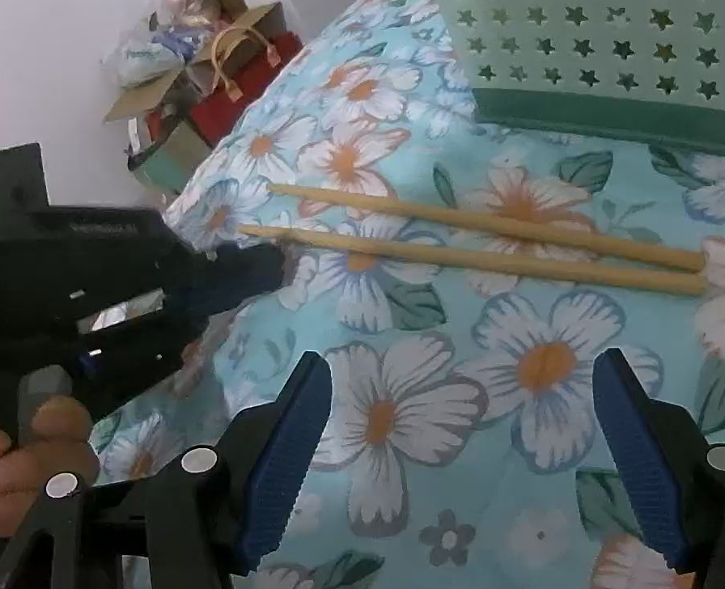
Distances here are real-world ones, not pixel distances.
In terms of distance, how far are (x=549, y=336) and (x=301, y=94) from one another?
26.0 cm

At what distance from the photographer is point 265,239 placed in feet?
0.85

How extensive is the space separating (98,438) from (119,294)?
117mm

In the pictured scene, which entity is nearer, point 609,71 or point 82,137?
point 609,71

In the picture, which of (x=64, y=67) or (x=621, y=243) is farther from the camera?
(x=64, y=67)

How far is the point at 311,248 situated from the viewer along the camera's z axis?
238mm

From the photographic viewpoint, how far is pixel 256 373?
0.21 meters

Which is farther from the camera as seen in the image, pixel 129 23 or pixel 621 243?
pixel 129 23

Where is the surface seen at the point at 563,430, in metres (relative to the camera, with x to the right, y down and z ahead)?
(0.059, 0.043, 0.138)

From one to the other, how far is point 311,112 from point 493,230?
155 mm

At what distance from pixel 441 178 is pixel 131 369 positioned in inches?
6.51

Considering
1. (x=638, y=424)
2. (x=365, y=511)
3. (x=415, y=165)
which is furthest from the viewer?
(x=415, y=165)

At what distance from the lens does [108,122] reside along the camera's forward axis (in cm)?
136.0

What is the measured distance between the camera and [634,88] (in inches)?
6.83

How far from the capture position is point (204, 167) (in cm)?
33.6

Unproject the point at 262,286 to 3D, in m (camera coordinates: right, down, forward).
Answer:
(-0.046, -0.003, 0.227)

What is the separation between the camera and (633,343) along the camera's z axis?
0.14 meters

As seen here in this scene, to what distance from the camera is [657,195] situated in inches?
6.48

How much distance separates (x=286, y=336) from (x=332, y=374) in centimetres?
3.3

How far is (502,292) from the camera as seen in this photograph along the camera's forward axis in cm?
17.6

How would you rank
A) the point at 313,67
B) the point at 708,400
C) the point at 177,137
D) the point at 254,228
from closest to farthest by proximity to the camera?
1. the point at 708,400
2. the point at 254,228
3. the point at 313,67
4. the point at 177,137

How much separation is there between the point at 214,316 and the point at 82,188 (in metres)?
1.41

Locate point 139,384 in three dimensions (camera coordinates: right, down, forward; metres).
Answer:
(-0.106, 0.044, 0.215)
